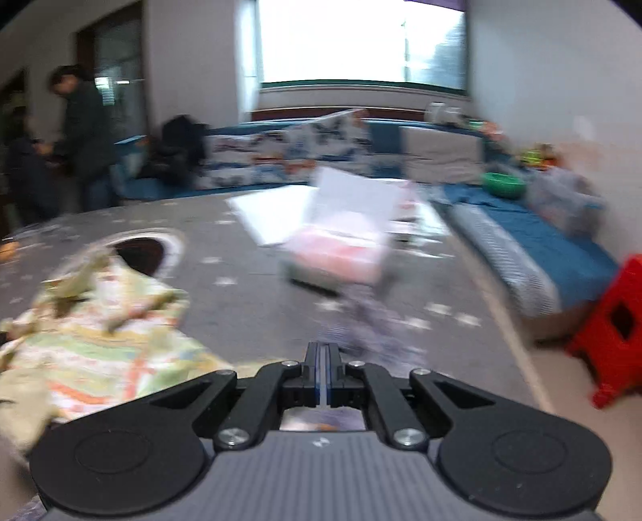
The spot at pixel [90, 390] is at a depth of 22 centimeters.
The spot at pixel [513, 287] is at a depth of 93 centimeters.
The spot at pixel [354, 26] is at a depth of 205 centimeters.
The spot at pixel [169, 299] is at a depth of 35 centimeters.
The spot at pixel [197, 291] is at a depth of 36 centimeters.
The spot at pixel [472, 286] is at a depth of 35 centimeters.
